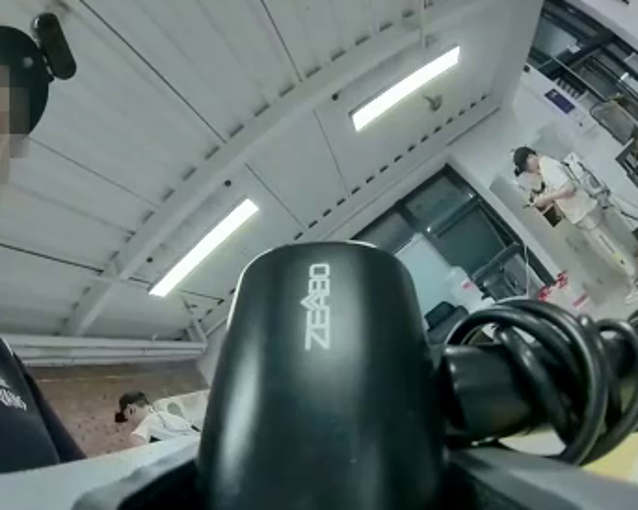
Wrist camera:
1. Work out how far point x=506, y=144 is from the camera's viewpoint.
359 centimetres
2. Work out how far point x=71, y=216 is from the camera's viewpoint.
172 centimetres
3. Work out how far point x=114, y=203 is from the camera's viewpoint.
191 centimetres
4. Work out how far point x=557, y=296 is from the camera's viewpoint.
244 centimetres
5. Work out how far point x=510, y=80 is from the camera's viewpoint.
332 centimetres
